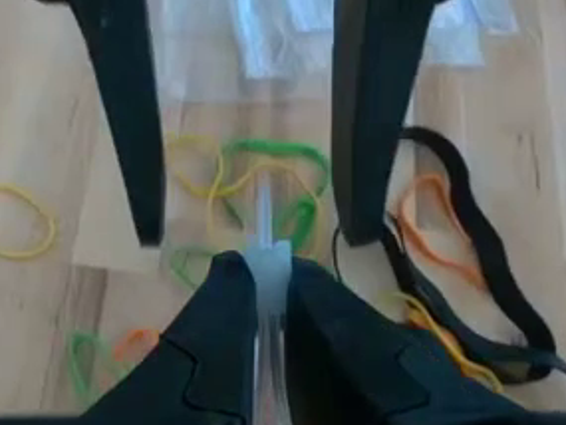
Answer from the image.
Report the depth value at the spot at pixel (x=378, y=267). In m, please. 0.343
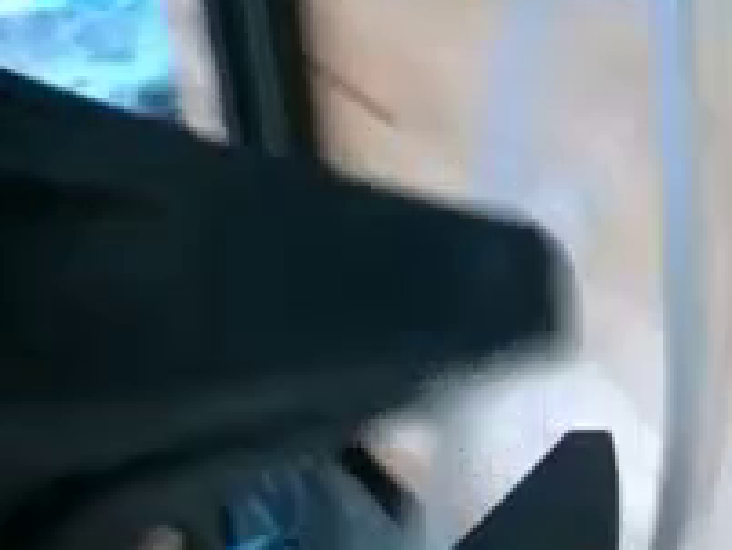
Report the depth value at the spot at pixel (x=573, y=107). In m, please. 0.372
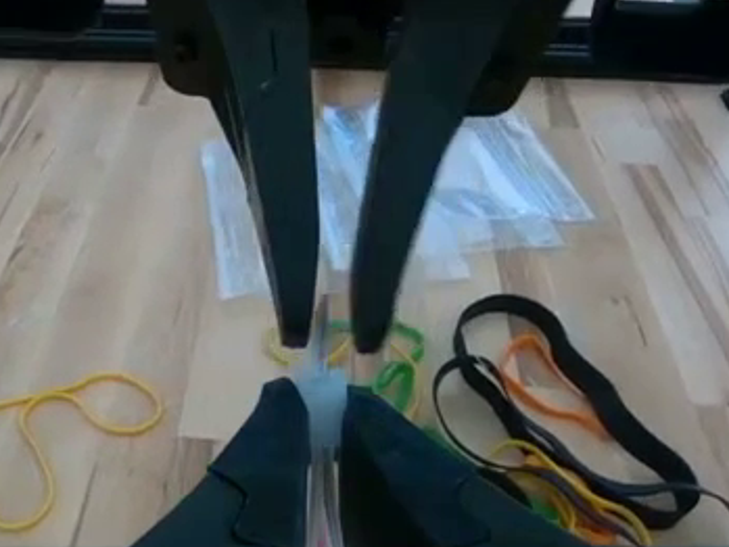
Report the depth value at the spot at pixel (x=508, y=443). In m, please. 0.340
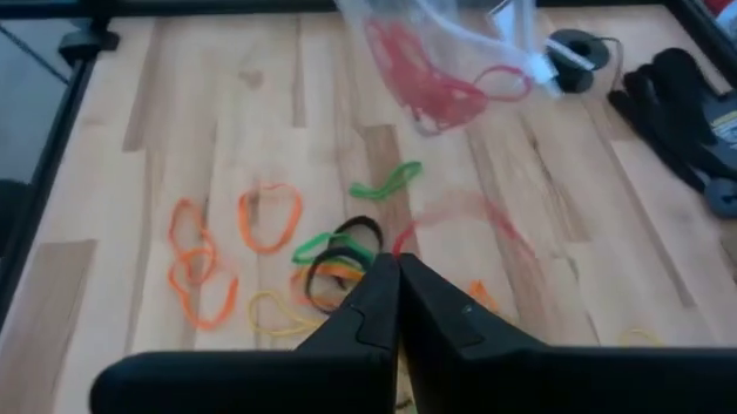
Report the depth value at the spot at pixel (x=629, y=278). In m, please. 0.319
